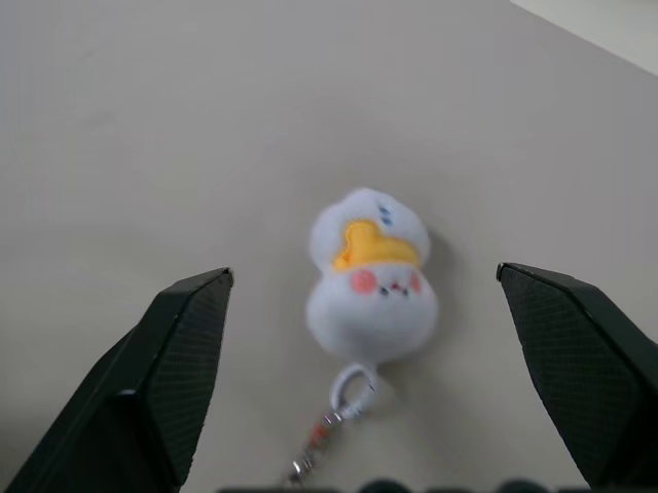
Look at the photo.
> What is the distance between the small white charm located at column 371, row 277 and the point at column 335, row 386, measured point to point? Answer in a sentence.
A string stretched from the small white charm located at column 371, row 277 to the point at column 335, row 386 would measure 4.8cm.
> Depth reading at the point at column 335, row 386? Answer in a sentence.
The point at column 335, row 386 is at a depth of 15.9cm.
> Depth reading at the small white charm located at column 371, row 277? Answer in a sentence.
In camera coordinates, the small white charm located at column 371, row 277 has a depth of 14.6cm.
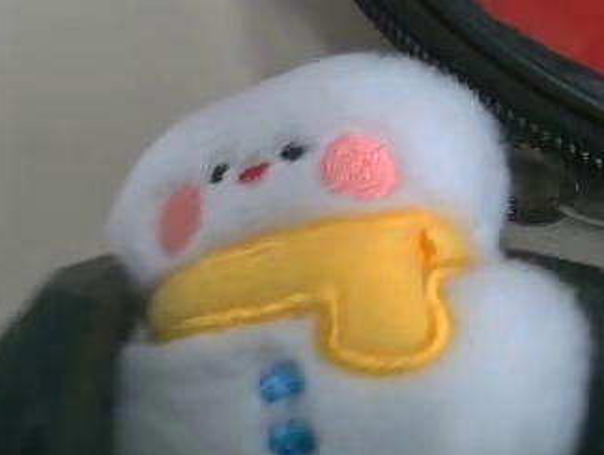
> What is the distance between the point at column 588, row 49 and the white charm located at column 328, row 324, measured point to point? Answer in a sentence.
A string stretched from the point at column 588, row 49 to the white charm located at column 328, row 324 would measure 5.6cm.
> Depth reading at the point at column 423, row 124? Answer in a sentence.
The point at column 423, row 124 is at a depth of 8.4cm.
> Depth reading at the point at column 354, row 175? Answer in a sentence.
In camera coordinates, the point at column 354, row 175 has a depth of 8.0cm.
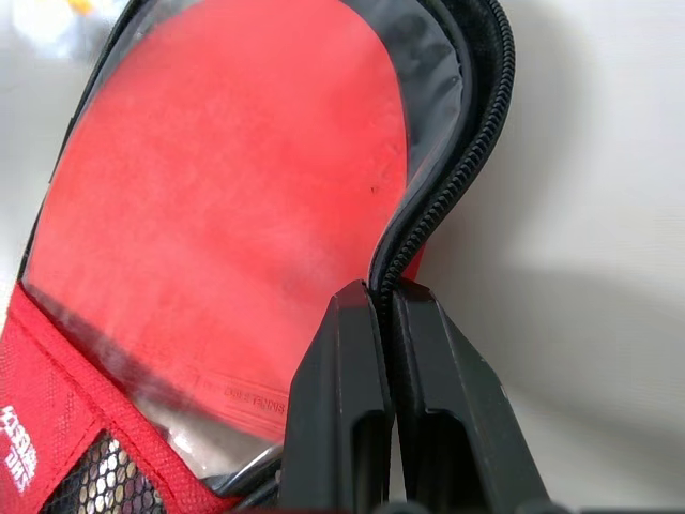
> What is the distance between the table tennis paddle located at column 234, row 203 and the point at column 294, row 297, measured point to point? Answer in a sentence.
A string stretched from the table tennis paddle located at column 234, row 203 to the point at column 294, row 297 would measure 3.7cm.
> Depth reading at the table tennis paddle located at column 234, row 203? Answer in a sentence.
The table tennis paddle located at column 234, row 203 is at a depth of 12.7cm.
> Depth reading at the point at column 66, row 181? Answer in a sentence.
In camera coordinates, the point at column 66, row 181 has a depth of 17.1cm.
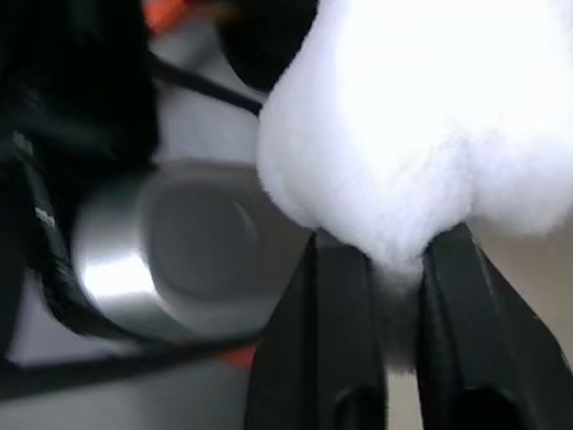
> What is the distance between the fluffy white charm located at column 438, row 78 and the point at column 88, row 279, measured point to point? Answer in a sentence.
A string stretched from the fluffy white charm located at column 438, row 78 to the point at column 88, row 279 would measure 21.1cm.
> Depth reading at the fluffy white charm located at column 438, row 78? Answer in a sentence.
The fluffy white charm located at column 438, row 78 is at a depth of 7.3cm.
> Depth reading at the point at column 546, row 371? Answer in a sentence.
In camera coordinates, the point at column 546, row 371 has a depth of 6.3cm.
